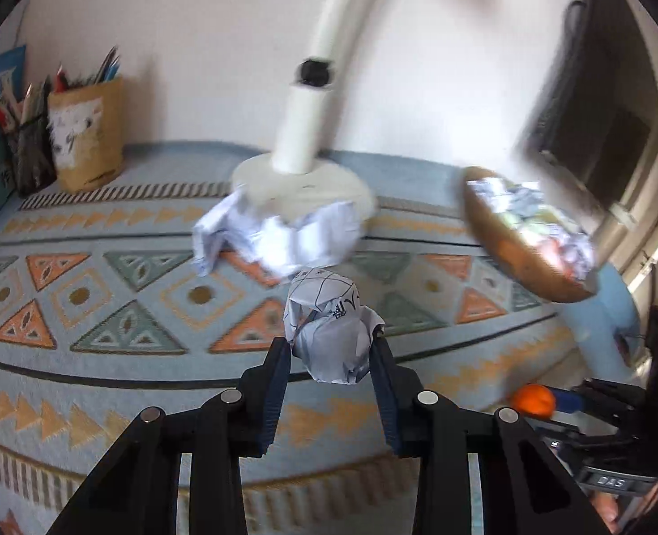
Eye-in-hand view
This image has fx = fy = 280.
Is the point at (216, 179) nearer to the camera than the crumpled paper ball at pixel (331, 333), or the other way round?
crumpled paper ball at pixel (331, 333)
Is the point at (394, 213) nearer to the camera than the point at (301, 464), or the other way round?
point at (301, 464)
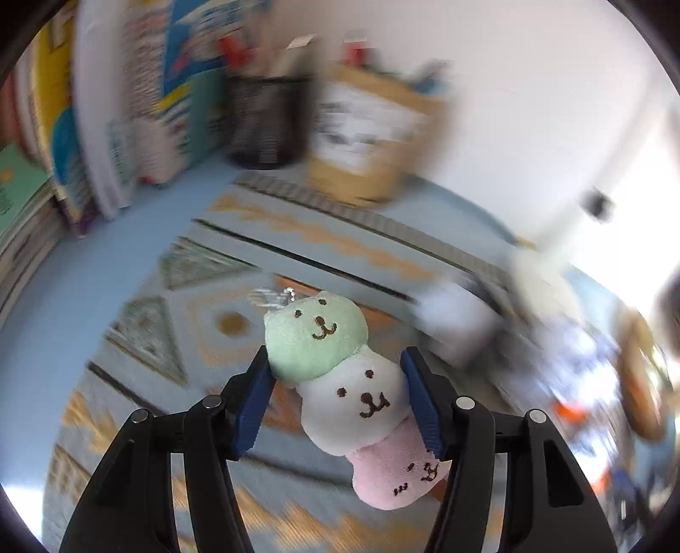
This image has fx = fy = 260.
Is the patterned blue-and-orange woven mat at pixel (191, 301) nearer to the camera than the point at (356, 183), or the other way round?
patterned blue-and-orange woven mat at pixel (191, 301)
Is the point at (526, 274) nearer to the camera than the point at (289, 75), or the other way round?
point at (289, 75)
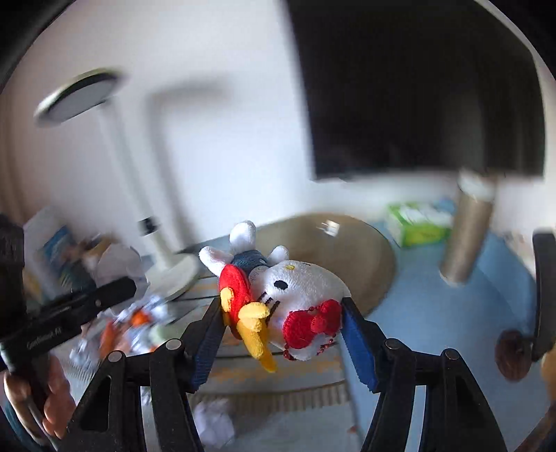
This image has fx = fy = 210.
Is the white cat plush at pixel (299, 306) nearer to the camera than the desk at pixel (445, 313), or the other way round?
white cat plush
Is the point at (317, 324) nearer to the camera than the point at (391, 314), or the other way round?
point at (317, 324)
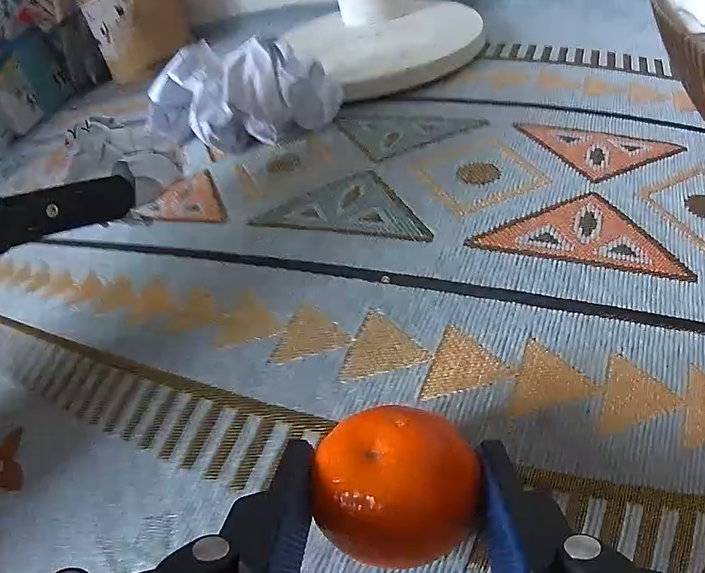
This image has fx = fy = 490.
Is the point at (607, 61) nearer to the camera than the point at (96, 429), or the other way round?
point at (96, 429)
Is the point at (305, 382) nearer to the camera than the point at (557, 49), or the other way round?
point at (305, 382)
